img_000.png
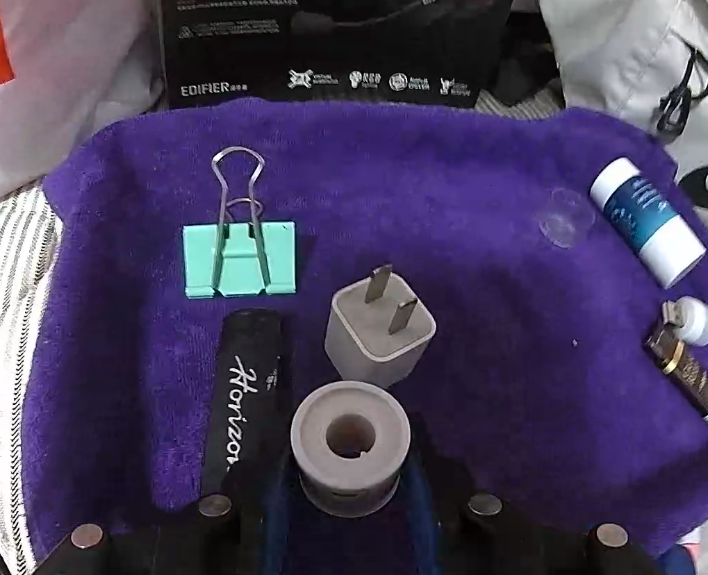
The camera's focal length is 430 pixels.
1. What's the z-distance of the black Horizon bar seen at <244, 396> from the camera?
Roughly 12.3 centimeters.
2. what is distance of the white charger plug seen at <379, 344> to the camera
Roughly 12.2 centimeters.
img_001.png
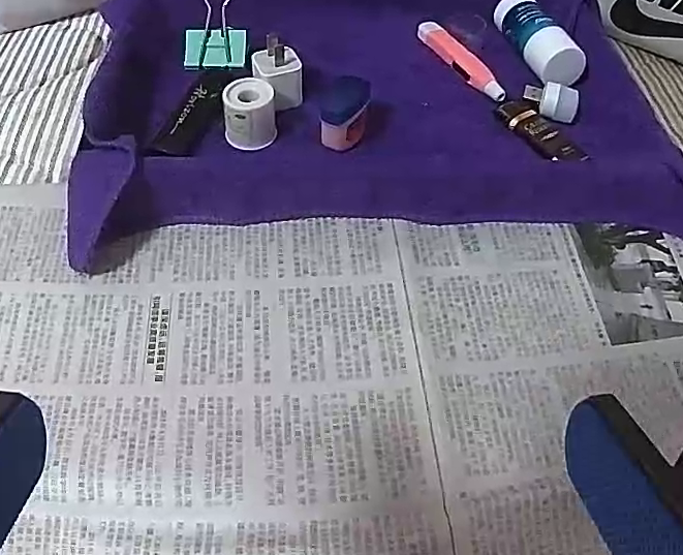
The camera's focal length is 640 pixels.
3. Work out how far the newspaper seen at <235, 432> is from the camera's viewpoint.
Roughly 25.7 centimeters.
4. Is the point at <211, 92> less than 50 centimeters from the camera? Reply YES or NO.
YES.
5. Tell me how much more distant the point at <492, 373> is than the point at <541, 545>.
Roughly 5.0 centimeters.
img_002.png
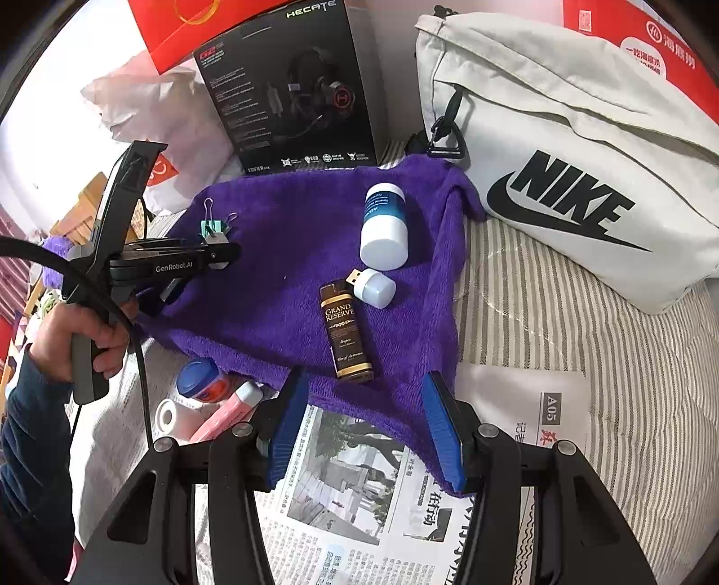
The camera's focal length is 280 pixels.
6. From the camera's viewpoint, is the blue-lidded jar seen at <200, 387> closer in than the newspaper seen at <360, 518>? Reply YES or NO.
NO.
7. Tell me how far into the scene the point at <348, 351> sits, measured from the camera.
Roughly 17.4 centimeters.
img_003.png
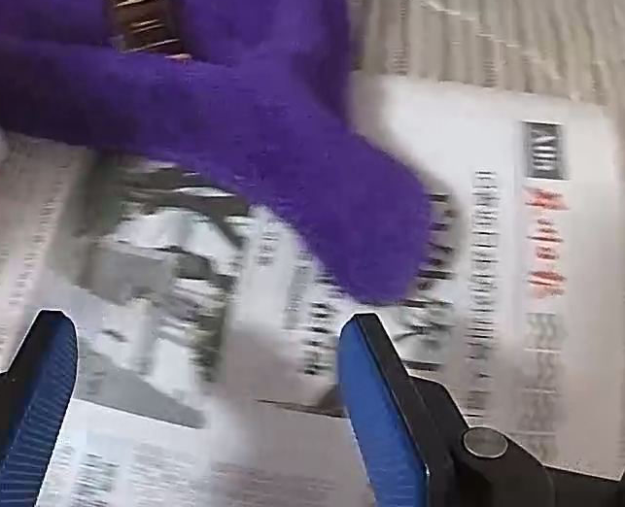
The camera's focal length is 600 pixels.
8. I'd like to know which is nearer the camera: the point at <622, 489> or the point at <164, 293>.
The point at <622, 489>.
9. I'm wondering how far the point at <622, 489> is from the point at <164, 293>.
Roughly 12.7 centimeters.
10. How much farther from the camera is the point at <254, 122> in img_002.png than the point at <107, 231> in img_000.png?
14.7 centimeters.
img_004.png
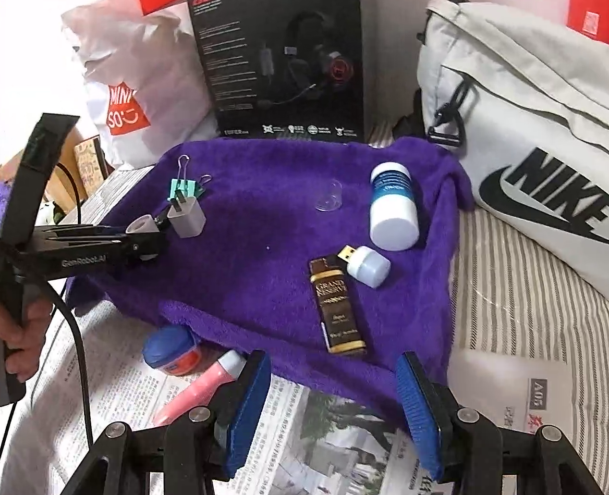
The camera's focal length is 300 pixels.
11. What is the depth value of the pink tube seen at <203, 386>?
Roughly 15.9 centimeters.
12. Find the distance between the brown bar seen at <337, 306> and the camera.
Roughly 18.4 centimeters.
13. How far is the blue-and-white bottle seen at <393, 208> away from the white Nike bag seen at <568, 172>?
Roughly 14.0 centimeters.
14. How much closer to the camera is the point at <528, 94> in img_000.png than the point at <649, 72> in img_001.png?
12.7 centimeters.
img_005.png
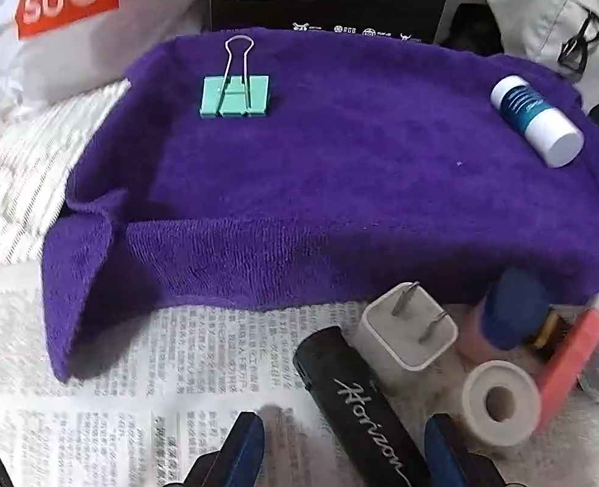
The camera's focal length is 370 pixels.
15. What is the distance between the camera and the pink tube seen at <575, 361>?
Roughly 10.9 centimeters.
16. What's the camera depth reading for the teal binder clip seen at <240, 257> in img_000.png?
Roughly 15.2 centimeters.
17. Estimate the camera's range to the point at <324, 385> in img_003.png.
Roughly 15.6 centimeters.
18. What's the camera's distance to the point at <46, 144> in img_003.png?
Roughly 18.3 centimeters.
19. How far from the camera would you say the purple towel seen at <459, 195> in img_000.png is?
Roughly 21.0 centimeters.
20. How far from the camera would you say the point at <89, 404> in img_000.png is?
Roughly 10.5 centimeters.
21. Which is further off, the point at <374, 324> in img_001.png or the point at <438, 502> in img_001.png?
The point at <374, 324> in img_001.png.
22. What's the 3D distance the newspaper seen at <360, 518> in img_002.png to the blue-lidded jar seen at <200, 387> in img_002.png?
Roughly 13.4 centimeters.
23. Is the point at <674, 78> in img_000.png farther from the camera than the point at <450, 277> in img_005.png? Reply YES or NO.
YES.
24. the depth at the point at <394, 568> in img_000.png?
Roughly 10.8 centimeters.
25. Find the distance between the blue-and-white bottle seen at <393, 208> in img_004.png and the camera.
Roughly 20.3 centimeters.
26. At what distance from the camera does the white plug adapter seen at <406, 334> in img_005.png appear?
Roughly 11.0 centimeters.
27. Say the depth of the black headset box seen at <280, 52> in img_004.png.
Roughly 28.7 centimeters.
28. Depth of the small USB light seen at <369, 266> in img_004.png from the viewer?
Roughly 19.0 centimeters.
